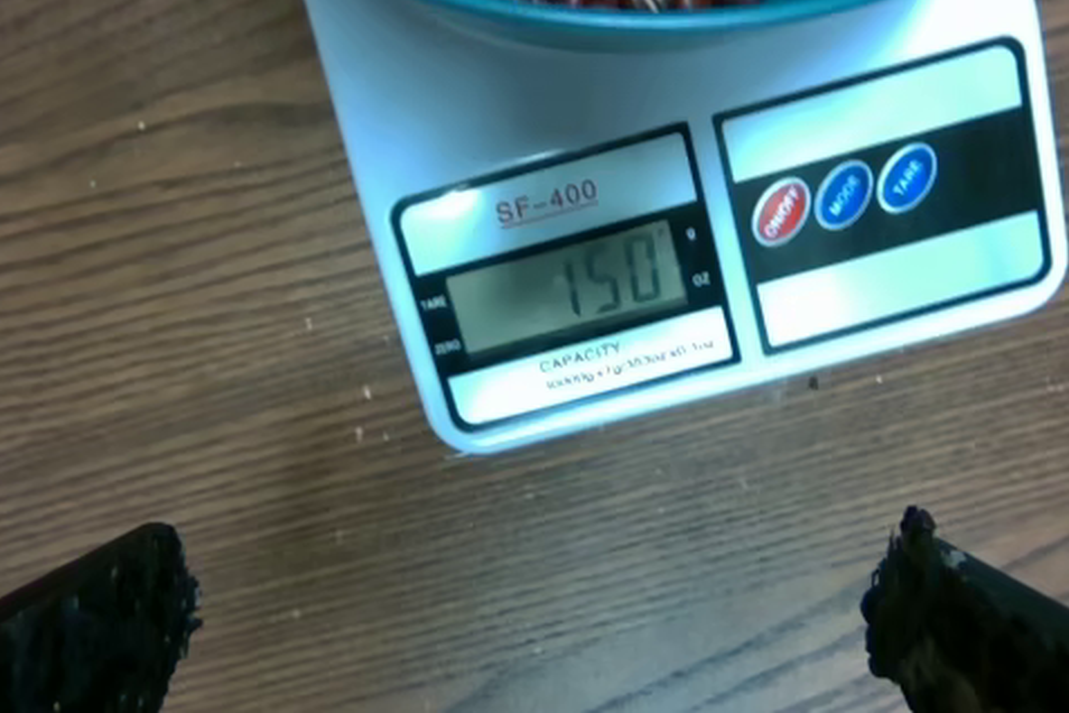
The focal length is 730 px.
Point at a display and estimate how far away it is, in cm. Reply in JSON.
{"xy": [601, 279], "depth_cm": 16.4}
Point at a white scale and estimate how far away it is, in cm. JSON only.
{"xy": [686, 223], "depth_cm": 16.3}
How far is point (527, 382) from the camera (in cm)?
16.9
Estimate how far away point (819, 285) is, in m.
0.17
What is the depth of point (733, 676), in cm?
18.8
